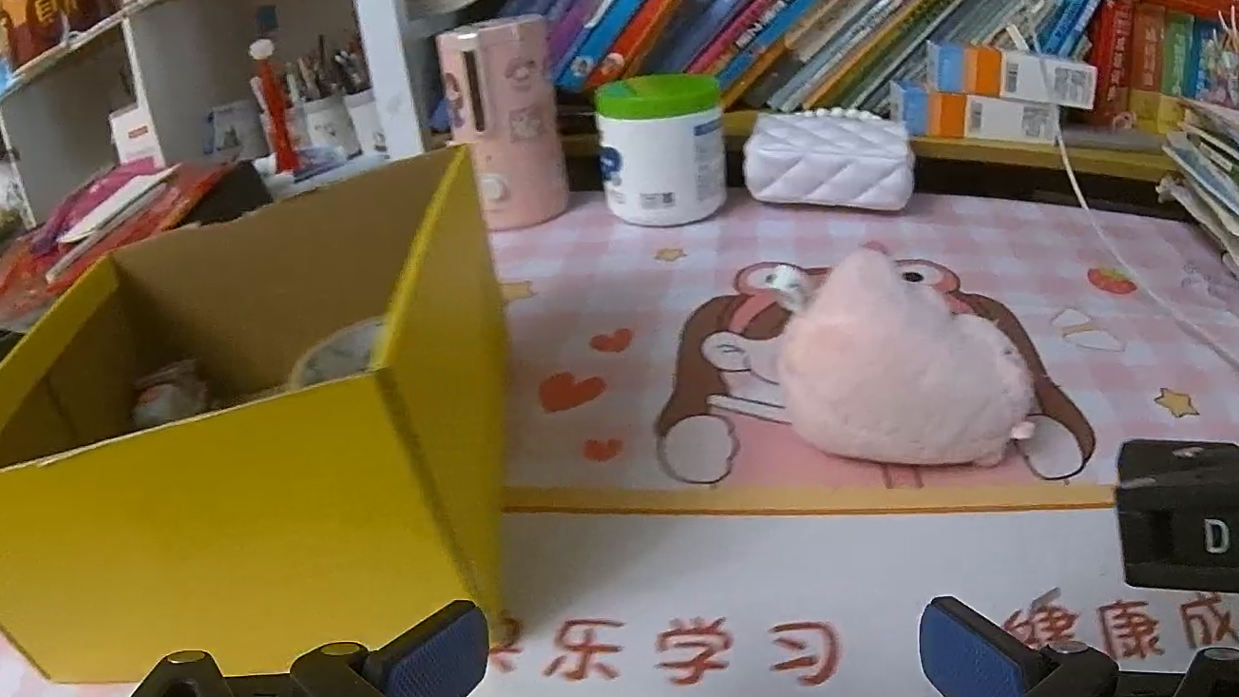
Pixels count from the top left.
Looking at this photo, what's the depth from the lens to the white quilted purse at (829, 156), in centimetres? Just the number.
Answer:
47.1
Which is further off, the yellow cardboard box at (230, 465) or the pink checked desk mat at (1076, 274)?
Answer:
pink checked desk mat
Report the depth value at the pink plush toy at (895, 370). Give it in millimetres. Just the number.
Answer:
254
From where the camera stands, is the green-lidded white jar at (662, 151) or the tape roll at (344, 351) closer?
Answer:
tape roll
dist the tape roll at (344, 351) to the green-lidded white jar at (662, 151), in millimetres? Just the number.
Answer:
252
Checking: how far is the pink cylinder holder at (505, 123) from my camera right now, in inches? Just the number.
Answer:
18.4
